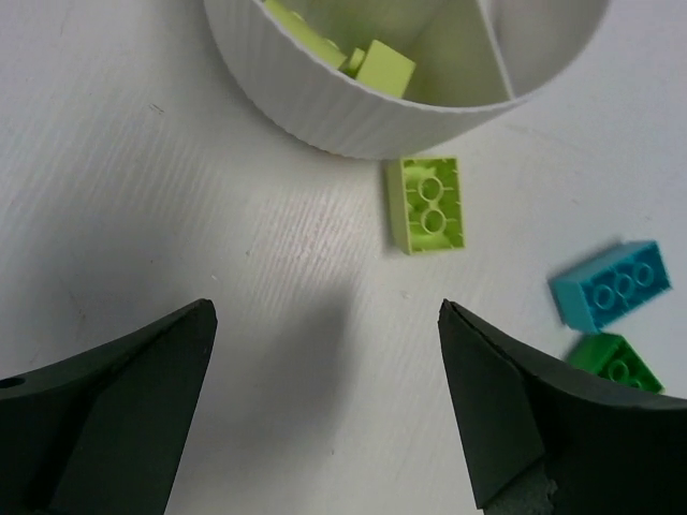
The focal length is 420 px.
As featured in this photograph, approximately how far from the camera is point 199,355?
137 mm

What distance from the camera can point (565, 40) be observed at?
0.15m

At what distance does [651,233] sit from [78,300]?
33.6 centimetres

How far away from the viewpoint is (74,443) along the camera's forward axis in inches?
2.90

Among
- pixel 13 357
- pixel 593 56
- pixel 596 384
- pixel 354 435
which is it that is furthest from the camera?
pixel 593 56

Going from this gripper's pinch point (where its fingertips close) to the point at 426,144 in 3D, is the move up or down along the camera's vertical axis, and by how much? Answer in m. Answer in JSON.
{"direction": "up", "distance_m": 0.065}

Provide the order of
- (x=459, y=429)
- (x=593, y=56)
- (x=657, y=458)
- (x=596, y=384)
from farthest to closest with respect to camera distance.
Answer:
(x=593, y=56) > (x=459, y=429) > (x=596, y=384) > (x=657, y=458)

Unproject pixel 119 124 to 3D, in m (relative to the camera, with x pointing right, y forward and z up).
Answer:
(-0.102, 0.189, 0.063)

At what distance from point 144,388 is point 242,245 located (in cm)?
11.2

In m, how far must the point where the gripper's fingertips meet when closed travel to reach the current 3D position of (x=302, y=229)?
0.07

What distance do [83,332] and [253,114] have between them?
0.13 meters

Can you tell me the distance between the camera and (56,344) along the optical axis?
7.18 inches

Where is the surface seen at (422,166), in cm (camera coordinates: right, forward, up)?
(4.0, 21.4, 5.0)

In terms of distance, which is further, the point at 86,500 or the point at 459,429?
the point at 459,429

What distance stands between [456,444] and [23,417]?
0.22 metres

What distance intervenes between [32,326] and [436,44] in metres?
0.20

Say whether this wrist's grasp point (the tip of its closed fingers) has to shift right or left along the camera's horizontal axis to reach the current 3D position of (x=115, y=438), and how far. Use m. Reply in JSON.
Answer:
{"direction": "left", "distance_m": 0.041}

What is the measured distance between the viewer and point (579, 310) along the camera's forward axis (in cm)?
23.8

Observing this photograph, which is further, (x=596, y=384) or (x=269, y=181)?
(x=269, y=181)

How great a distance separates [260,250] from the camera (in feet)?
0.68

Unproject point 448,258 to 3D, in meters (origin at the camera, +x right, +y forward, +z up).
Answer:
(0.058, 0.235, 0.003)

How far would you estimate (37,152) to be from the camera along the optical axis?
0.18 meters

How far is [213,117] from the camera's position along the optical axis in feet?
0.66

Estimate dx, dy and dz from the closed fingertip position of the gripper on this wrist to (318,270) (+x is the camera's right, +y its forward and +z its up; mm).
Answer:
(-7, 65, 13)

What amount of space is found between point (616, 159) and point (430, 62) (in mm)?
176

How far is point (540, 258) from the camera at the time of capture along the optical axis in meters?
0.25

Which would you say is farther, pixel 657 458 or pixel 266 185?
pixel 266 185
